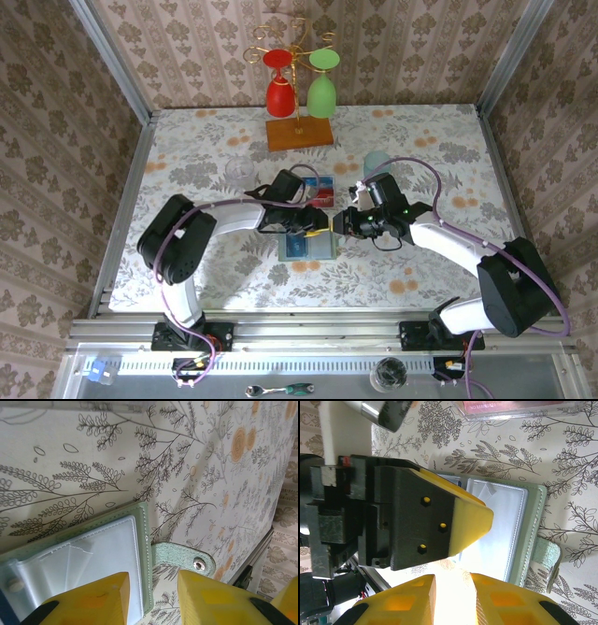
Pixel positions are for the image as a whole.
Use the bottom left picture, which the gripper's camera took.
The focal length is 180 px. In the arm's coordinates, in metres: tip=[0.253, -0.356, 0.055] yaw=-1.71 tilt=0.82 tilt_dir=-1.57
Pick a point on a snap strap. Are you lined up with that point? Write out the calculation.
Snap strap: pixel (186, 558)
Going straight down, the gripper lands at: (118, 557)
Error right in the picture ≈ 0.050 m
Error up in the picture ≈ -0.018 m
Picture right, in the arm's axes = (cos(yaw), sin(yaw)) = (cos(-1.71), sin(-1.71)) = (-0.139, -0.990)
Picture up, in the arm's axes = (-sin(yaw), cos(yaw)) = (0.990, -0.139)
Move = error right × picture right + error up × picture up = 0.050 × (-0.139, -0.990) + (-0.018) × (0.990, -0.139) = (-0.025, -0.047) m
Target = tip + move = (0.253, -0.356) + (-0.025, -0.047) = (0.228, -0.403) m
Distance to move = √((-0.025)² + (-0.047)²) = 0.053 m
Lined up (within 0.02 m)? 0.053 ≥ 0.02, so no
